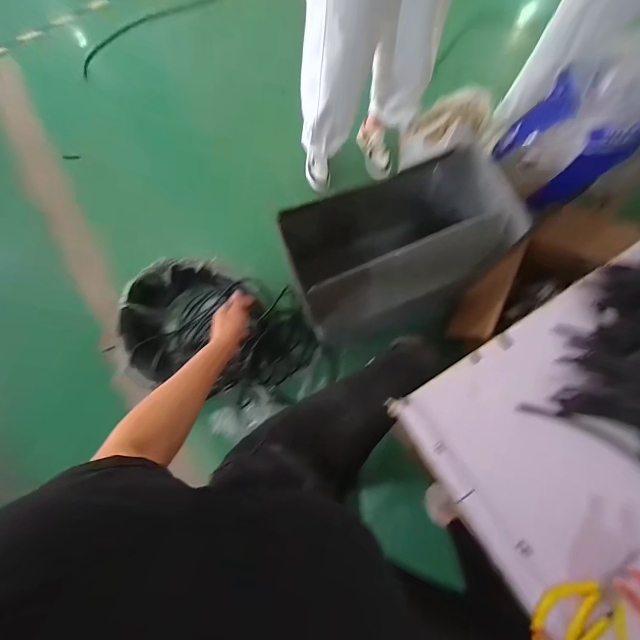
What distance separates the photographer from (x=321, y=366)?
3.886ft

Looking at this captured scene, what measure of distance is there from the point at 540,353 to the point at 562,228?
0.65 metres

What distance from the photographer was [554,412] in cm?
43.5

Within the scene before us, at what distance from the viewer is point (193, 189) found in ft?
6.95

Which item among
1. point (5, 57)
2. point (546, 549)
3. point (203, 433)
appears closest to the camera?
point (546, 549)

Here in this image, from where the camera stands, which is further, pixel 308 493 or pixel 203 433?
pixel 203 433

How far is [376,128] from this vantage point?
4.204 feet

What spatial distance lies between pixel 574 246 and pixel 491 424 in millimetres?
719

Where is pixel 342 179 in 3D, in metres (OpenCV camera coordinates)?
(0.097, -0.616, 1.404)

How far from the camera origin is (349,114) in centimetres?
102.8

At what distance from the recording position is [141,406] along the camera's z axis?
0.41 m

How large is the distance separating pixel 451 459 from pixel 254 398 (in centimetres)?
82.0

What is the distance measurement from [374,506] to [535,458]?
0.71 meters

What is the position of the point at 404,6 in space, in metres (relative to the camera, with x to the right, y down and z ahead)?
(0.201, -0.744, 0.762)

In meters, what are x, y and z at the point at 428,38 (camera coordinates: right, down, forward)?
(0.286, -0.741, 0.844)

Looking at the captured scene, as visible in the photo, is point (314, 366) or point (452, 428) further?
point (314, 366)

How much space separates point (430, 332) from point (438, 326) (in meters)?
0.04

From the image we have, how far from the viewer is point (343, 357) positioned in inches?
47.07

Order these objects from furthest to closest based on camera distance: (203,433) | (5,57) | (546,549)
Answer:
1. (5,57)
2. (203,433)
3. (546,549)

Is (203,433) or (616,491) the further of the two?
(203,433)

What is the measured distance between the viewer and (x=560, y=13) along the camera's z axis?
33.92 inches

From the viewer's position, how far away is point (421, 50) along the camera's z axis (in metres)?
0.85

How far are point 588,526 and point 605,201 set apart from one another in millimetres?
1233
